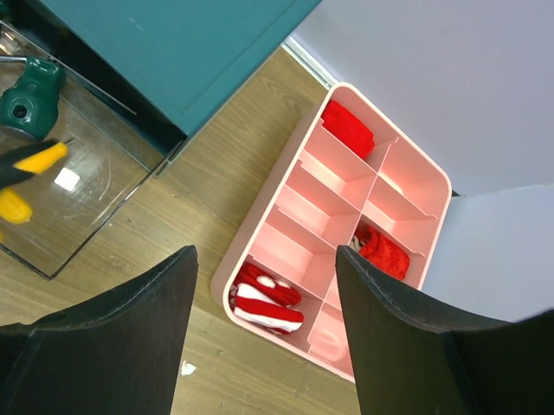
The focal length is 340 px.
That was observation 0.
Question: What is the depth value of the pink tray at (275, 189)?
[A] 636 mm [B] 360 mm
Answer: B

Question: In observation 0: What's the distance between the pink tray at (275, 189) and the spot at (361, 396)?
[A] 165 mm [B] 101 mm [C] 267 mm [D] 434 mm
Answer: C

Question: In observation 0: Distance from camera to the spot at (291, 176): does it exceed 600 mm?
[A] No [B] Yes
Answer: A

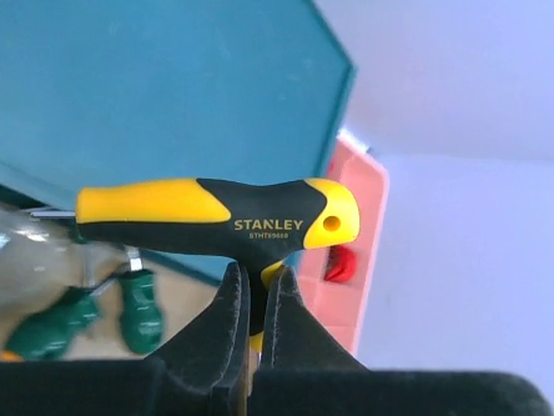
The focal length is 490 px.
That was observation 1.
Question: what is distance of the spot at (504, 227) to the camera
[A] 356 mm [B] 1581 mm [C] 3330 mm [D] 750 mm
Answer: D

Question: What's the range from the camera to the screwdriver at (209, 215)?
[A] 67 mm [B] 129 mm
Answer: B

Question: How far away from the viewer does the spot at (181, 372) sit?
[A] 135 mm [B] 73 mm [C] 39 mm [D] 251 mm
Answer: B

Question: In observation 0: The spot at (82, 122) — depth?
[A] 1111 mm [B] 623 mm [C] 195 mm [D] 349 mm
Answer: D

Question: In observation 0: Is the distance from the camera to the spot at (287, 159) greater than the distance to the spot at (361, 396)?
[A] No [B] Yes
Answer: B

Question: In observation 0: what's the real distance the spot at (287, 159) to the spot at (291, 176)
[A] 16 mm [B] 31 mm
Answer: B

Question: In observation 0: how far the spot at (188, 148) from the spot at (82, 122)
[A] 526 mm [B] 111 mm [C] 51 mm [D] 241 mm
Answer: B

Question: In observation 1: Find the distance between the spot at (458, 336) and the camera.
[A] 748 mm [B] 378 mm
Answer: A

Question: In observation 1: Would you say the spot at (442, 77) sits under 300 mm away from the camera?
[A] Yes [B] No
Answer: B

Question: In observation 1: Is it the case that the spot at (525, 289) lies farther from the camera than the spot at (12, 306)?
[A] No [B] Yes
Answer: B

